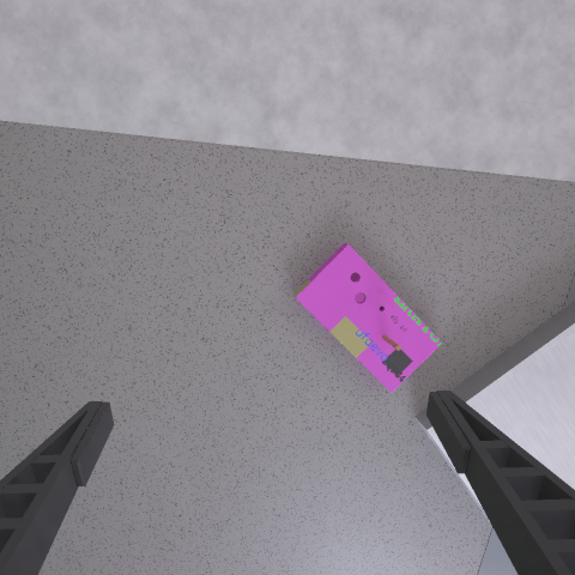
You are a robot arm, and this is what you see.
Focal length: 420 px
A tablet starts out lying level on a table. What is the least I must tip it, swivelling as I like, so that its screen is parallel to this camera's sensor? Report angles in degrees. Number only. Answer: 12
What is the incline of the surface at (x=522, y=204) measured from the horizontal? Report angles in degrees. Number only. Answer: 0
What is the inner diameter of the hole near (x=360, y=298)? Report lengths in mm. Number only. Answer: 9
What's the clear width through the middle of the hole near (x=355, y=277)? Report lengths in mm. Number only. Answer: 8
